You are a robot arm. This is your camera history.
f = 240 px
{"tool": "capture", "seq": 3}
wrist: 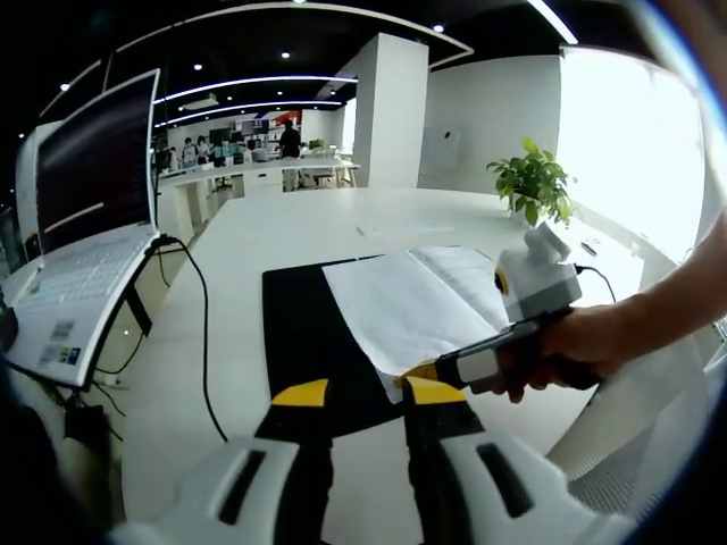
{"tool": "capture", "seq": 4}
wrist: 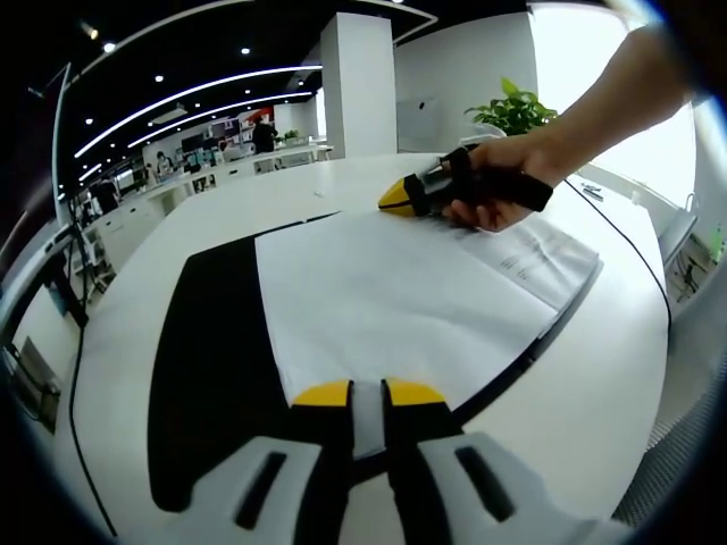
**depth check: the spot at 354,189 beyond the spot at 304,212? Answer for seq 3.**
Yes

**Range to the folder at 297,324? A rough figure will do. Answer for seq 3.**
0.3 m

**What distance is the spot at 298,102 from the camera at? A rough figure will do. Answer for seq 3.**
5.3 m

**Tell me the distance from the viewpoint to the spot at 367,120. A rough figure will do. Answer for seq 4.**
2.5 m

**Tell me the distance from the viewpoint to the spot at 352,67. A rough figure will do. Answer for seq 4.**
2.0 m

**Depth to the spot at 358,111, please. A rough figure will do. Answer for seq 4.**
2.4 m

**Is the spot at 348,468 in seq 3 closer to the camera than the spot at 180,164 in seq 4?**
Yes

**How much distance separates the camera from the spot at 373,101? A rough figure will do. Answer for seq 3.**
2.3 m

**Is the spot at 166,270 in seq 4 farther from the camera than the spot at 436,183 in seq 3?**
No

